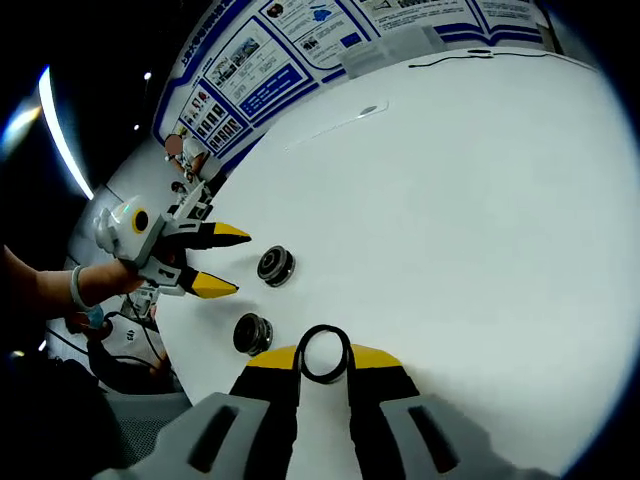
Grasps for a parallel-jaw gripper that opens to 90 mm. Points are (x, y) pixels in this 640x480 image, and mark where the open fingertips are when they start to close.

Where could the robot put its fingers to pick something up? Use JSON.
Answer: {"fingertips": [[262, 292], [295, 245]]}

